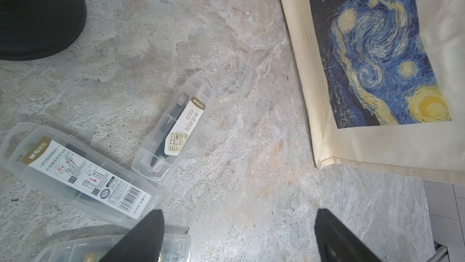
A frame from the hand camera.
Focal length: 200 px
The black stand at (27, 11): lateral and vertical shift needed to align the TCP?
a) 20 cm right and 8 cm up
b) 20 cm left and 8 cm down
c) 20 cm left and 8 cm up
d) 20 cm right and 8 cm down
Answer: c
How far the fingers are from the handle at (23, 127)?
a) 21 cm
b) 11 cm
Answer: a
